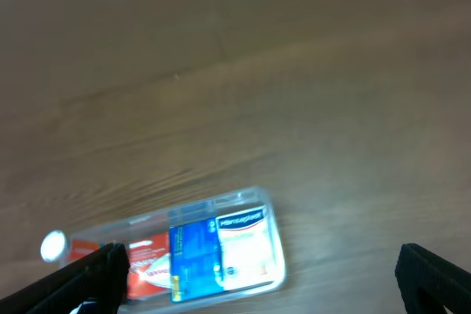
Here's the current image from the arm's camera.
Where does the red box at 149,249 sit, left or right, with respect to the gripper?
left
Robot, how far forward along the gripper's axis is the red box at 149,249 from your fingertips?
0.281 m
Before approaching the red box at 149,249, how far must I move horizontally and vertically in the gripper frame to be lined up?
left by 0.179 m and down by 0.257 m
